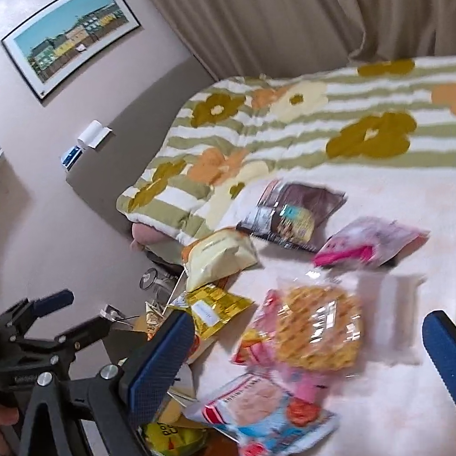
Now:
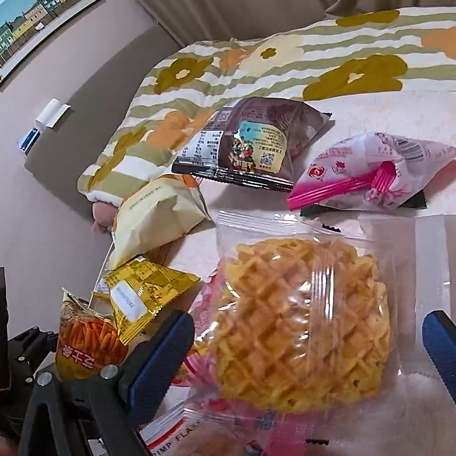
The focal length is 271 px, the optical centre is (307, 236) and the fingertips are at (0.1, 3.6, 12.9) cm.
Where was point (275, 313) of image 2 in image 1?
[306, 321]
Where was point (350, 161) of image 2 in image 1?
[349, 242]
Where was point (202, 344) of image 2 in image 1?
[265, 337]
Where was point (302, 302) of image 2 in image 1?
[318, 317]
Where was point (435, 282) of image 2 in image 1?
[388, 313]
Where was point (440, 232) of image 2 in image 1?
[395, 286]
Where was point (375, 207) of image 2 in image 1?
[363, 267]
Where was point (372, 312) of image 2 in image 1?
[351, 324]
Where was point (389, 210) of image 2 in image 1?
[372, 268]
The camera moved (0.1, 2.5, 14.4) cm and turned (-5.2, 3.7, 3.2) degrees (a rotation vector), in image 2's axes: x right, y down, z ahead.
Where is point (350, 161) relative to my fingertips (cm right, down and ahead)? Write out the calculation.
Match in image 1: (349, 242)
Lens distortion: small
Without the rotation = (349, 242) rotated by (5.2, -3.7, -3.2) degrees = (331, 216)
Parallax in y = 216 - 161 = 55 px
Pixels from centre = 216 - 236 = -20 px
Depth = (focal length × move down - pixels from centre × move ahead) / parallax = (271 × 2.5 - (-20) × 14.4) / 55 = (677.5 - (-288)) / 55 = 965.5 / 55 = 17.6 cm
Right of the camera ≈ 2.9 cm
Down from the camera ≈ -5.1 cm
From the fingertips = (right, down, depth) - fingertips = (2.9, -5.1, 17.6) - (0.1, 3.6, 12.9) = (2.8, -8.7, 4.7) cm
Would the fingertips close on that exact spot? no
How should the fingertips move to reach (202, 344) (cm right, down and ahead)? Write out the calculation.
Match in image 1: (265, 337)
Lens distortion: too large to triangulate
Depth by eye ≈ 13.3 cm
Right of the camera ≈ -5.8 cm
Down from the camera ≈ 6.0 cm
From the fingertips = (right, down, depth) - fingertips = (-5.8, 6.0, 13.3) - (0.1, 3.6, 12.9) = (-5.9, 2.4, 0.4) cm
Would the fingertips close on that exact spot? no
